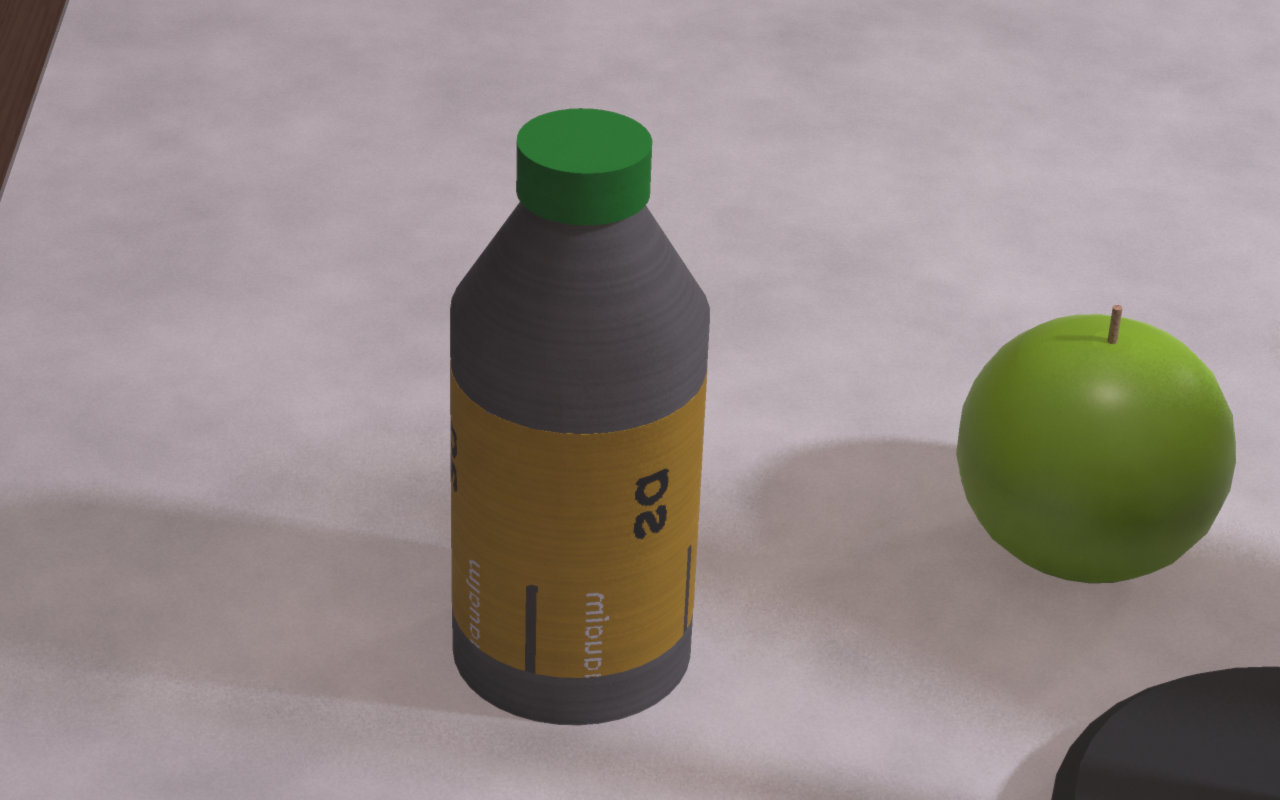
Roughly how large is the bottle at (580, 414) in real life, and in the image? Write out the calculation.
True size ≈ 15.1 cm
Opposite edges: (580, 108), (580, 724)
Size in the image = 724 − 108 = 616 px
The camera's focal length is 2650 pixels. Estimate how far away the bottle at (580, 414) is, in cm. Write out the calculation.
Depth = focal length × true size / size in the image = 2650 × 15.1 / 616 = 65.0 cm
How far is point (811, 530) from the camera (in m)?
0.708
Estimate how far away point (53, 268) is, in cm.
80.5
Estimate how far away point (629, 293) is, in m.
0.585
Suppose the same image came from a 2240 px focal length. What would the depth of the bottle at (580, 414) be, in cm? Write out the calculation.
Depth = focal length × true size / size in the image = 2240 × 15.1 / 616 = 54.9 cm
